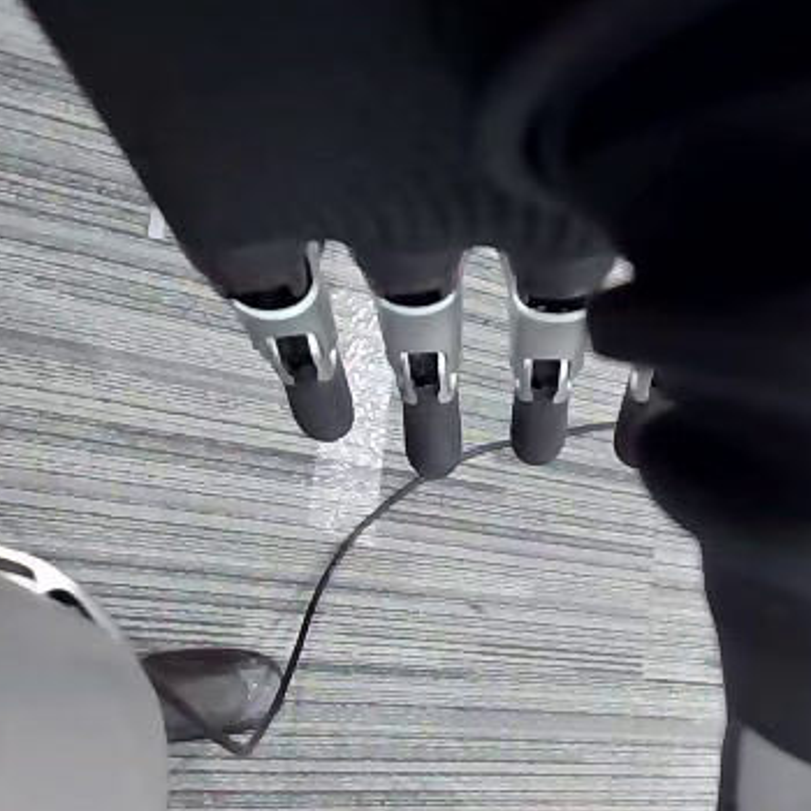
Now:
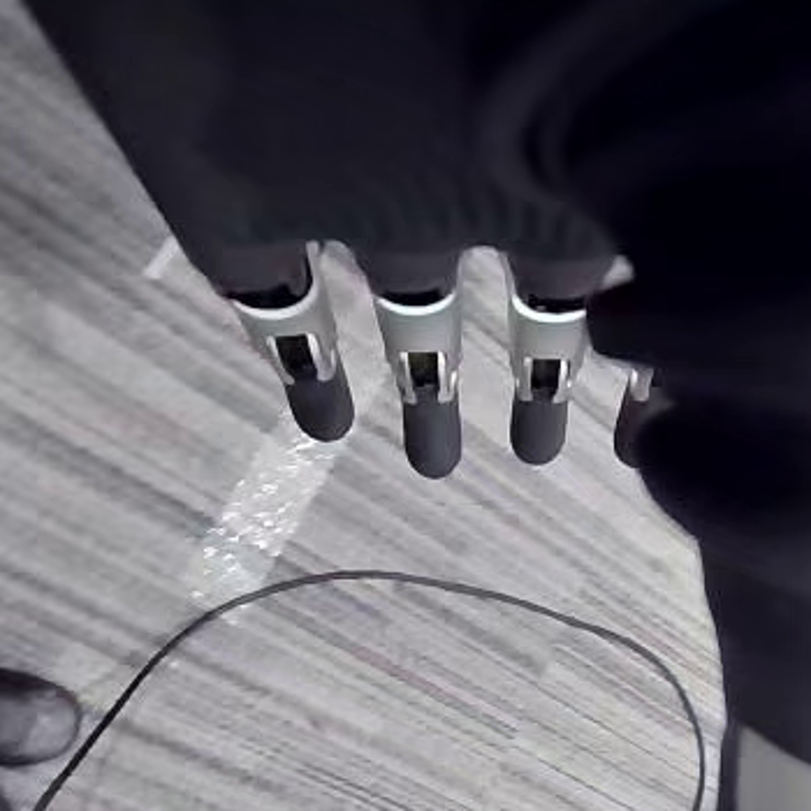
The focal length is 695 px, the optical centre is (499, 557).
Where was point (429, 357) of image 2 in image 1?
on the gripper
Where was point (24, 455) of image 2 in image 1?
[129, 460]
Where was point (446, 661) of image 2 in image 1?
[570, 510]
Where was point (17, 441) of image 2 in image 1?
[117, 450]
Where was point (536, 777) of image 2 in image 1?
[688, 586]
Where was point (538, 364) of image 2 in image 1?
on the gripper
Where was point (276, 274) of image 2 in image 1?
on the gripper
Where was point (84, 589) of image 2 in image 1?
[235, 561]
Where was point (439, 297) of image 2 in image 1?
on the gripper
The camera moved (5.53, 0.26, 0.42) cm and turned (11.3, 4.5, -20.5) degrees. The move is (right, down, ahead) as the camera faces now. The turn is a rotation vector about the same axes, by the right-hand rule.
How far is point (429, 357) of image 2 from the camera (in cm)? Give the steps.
In image 1: it moves with the camera, so can't triangulate
Depth ~ 16.2 cm
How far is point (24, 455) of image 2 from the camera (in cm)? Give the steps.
In image 1: (129, 460)
Lens distortion: small
With the camera's turn undone = (129, 460) rotated by (-11.3, -4.5, 20.5) degrees = (103, 459)
Shift in x = 103 - 24 = 79 px
Pixels from centre = 103 - 499 = -396 px
Depth = (focal length * move right - pixels from centre * move ahead) / shift = (695 * 5.53 - (-396) * 0.42) / 79 = (3843.35 - (-166.32)) / 79 = 4009.67 / 79 = 50.8 cm
